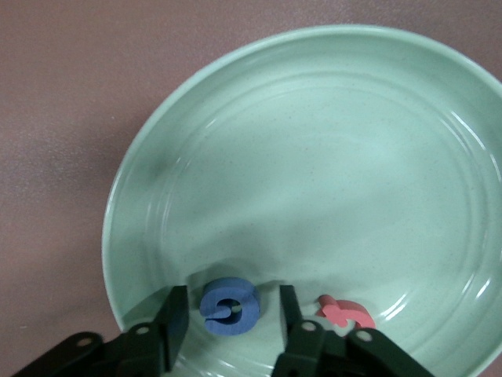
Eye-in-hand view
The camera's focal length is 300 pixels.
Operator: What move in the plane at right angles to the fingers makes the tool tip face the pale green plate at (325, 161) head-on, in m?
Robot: Shift it 0.045 metres right and 0.075 metres up.
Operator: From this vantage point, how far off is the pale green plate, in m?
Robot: Maybe 0.144 metres.
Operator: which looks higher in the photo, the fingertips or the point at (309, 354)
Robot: In the photo, the fingertips appear higher than the point at (309, 354).
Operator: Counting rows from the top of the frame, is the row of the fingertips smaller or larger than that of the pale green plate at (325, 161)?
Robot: The row number is larger for the fingertips.
